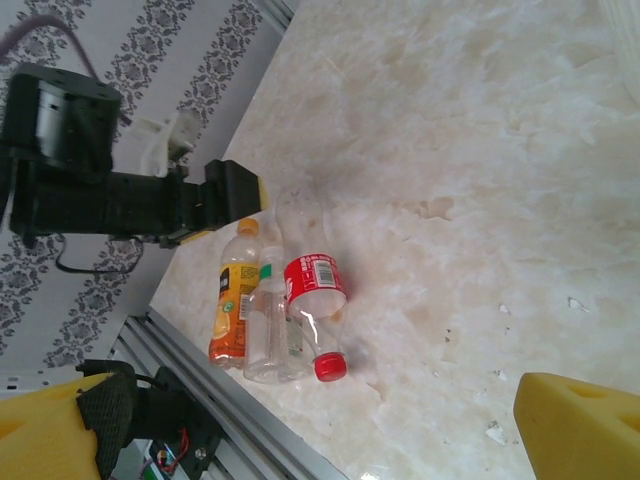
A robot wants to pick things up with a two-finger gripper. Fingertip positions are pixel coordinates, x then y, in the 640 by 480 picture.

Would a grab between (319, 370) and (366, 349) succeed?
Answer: Yes

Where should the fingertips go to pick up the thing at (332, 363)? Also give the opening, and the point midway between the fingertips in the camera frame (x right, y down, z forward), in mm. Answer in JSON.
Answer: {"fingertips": [[328, 384], [357, 353]], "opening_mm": 45, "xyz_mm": [23, 125, 393]}

